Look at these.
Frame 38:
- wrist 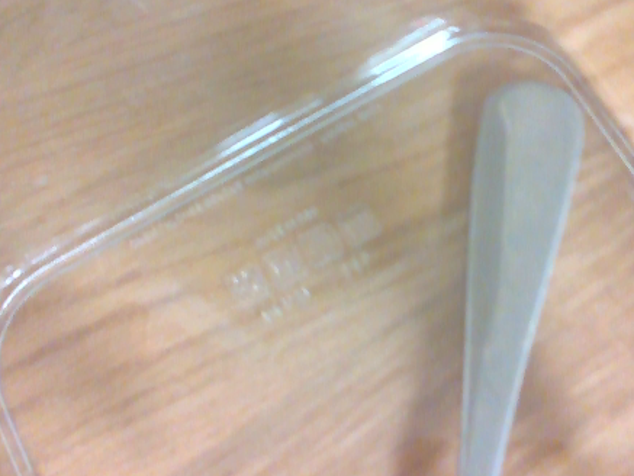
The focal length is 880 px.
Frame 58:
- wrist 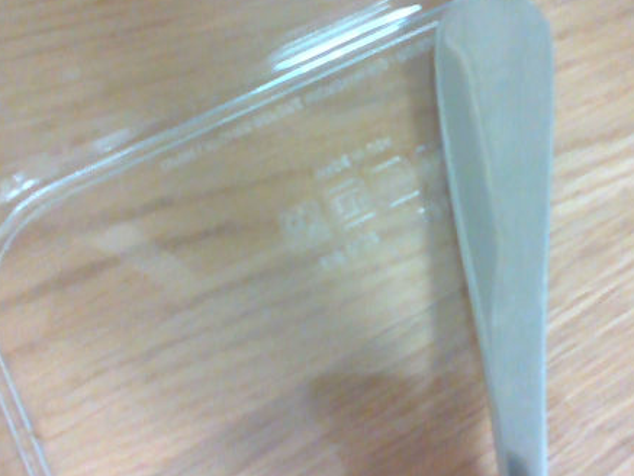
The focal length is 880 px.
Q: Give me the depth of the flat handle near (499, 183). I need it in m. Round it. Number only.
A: 0.16
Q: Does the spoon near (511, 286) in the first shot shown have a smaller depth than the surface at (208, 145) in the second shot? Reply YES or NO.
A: NO.
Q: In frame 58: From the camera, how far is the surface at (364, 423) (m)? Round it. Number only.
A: 0.15
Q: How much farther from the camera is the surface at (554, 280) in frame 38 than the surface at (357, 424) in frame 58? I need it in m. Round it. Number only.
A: 0.03
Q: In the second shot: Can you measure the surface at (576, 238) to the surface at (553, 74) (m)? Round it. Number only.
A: 0.03
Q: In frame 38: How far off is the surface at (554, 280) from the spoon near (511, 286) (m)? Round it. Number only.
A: 0.01
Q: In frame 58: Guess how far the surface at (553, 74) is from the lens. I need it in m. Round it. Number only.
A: 0.16
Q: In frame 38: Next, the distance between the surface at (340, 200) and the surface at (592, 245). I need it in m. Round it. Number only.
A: 0.05
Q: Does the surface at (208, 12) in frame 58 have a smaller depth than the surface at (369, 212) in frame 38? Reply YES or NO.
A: YES.
